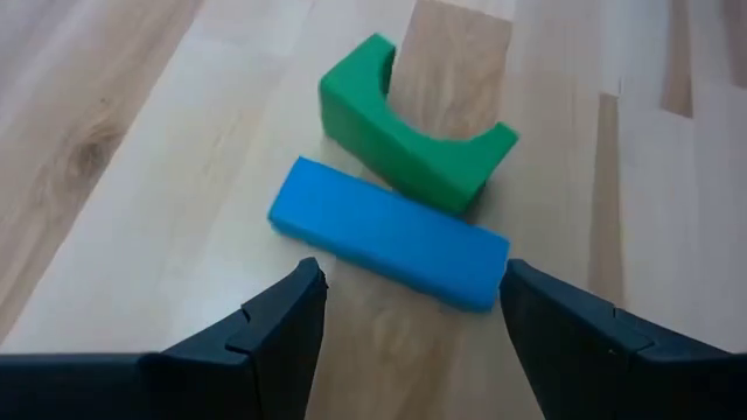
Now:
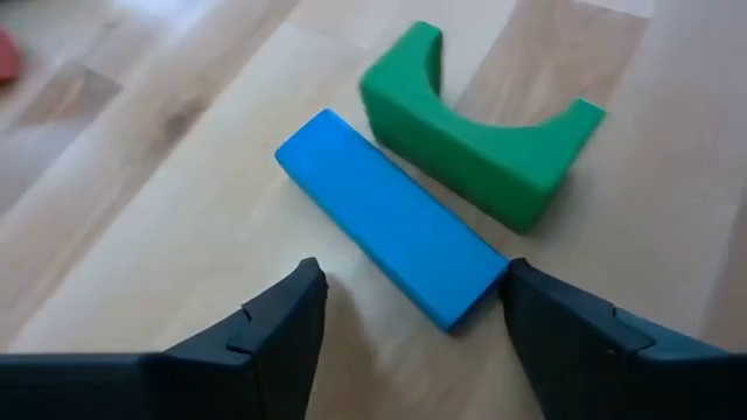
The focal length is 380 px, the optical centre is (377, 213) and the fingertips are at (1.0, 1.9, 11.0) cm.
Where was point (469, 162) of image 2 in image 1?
[413, 171]
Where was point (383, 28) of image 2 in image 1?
[298, 34]
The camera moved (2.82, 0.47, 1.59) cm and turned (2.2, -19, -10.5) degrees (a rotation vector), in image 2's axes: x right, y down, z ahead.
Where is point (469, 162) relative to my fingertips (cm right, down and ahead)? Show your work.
Match in image 1: (413, 171)
Lens distortion: small
Without the rotation = (413, 171) rotated by (-2.2, 19, 10.5) degrees = (555, 203)
Shift in x = 555 − 469 = 86 px
Pixels from centre = 555 − 377 = 178 px
Depth = (focal length × move right − pixels from centre × move ahead) / shift = (380 × 2.82 − 178 × 1.59) / 86 = (1071.6 − 283.02) / 86 = 788.58 / 86 = 9.2 cm
Right of the camera = (x − centre x) × depth / focal length = (469 − 377) × 9.2 / 380 = 2.2 cm
Down from the camera = (y − centre y) × depth / focal length = (162 − 213) × 9.2 / 380 = -1.2 cm
Offset = (right, down, depth) − fingertips = (2.2, -1.2, 9.2) − (1.0, 1.9, 11.0) = (1.2, -3.1, -1.8) cm
Between the fingers? no
